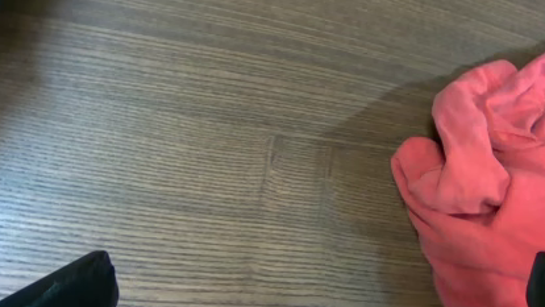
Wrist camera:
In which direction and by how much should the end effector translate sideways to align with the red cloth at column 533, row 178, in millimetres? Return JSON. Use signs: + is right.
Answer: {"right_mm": 111}
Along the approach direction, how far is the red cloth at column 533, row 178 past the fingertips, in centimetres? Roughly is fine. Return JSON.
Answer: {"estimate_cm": 12}
